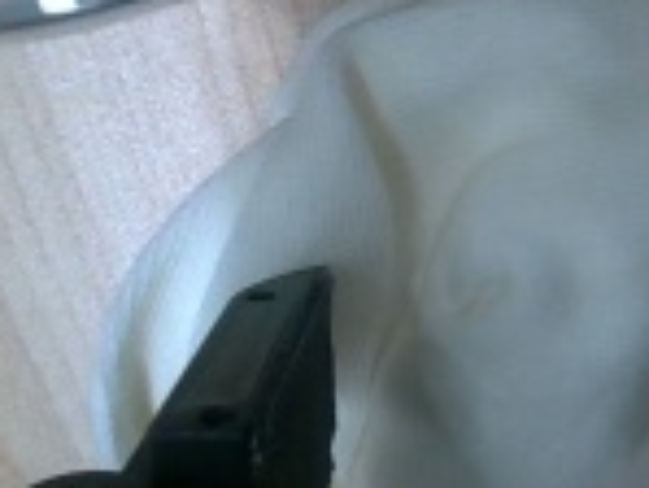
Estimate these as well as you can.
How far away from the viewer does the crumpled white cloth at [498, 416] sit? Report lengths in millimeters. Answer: 103
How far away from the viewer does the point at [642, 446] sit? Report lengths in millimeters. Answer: 107
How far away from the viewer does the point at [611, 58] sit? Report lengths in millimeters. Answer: 95
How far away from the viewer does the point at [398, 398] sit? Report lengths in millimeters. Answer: 108
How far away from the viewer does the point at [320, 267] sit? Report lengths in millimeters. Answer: 103
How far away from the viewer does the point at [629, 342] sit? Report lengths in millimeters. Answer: 99
